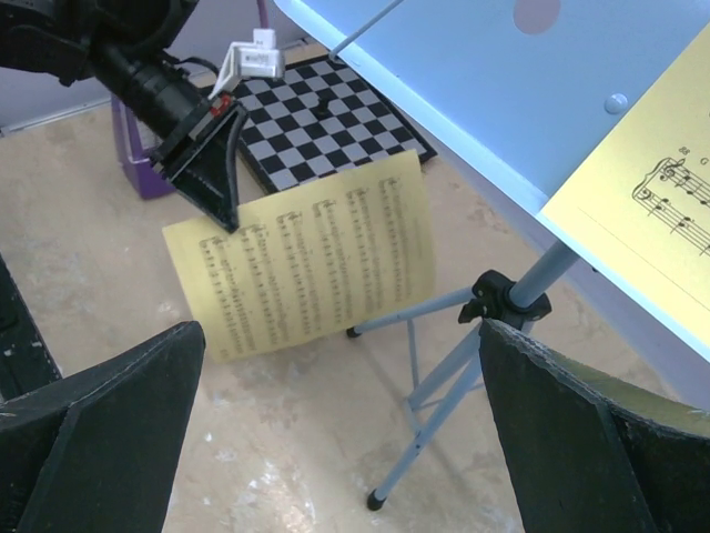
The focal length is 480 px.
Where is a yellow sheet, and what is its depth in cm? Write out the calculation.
Position in the image: (323, 263)
Edges: (188, 299), (429, 223)
Apparent size = √((429 − 188)² + (299 − 223)²) = 253 px
Physical size ≈ 28.6 cm
Depth = focal length × physical size / apparent size = 480 × 28.6 / 253 = 54.3 cm
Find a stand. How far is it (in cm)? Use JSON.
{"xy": [503, 300], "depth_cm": 37.5}
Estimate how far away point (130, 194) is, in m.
0.737
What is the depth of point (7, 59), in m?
0.382
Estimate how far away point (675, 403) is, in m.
0.083
